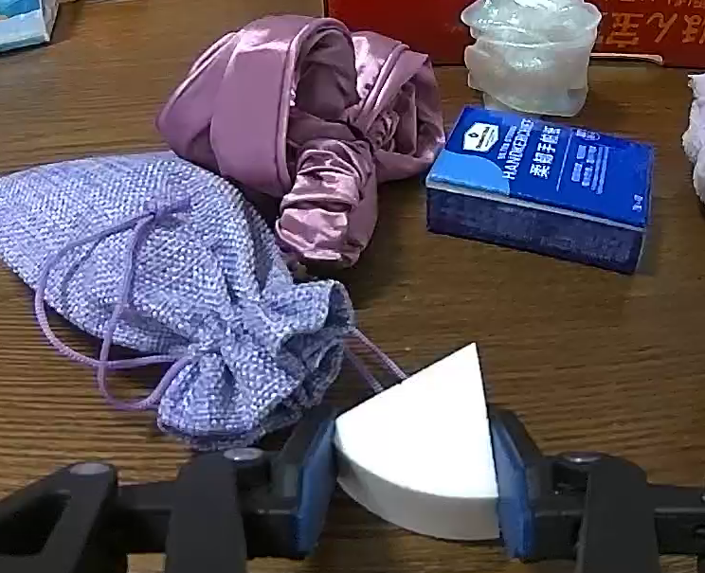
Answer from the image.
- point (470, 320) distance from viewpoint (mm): 209
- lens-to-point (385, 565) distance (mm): 148
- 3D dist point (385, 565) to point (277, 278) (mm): 79
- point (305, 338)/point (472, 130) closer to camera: point (305, 338)
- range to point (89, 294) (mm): 172
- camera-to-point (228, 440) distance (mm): 166
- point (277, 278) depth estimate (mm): 187
